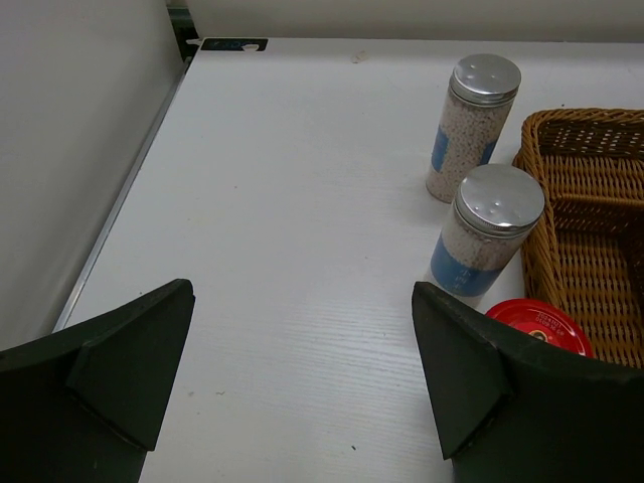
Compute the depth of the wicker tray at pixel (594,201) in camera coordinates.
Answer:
36.8 centimetres
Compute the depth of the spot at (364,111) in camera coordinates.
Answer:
54.1 centimetres
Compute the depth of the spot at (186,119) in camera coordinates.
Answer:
56.0 centimetres
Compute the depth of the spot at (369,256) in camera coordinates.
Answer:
42.3 centimetres
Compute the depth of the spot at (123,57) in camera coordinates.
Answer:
53.9 centimetres
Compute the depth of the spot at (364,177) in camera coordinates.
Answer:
47.9 centimetres
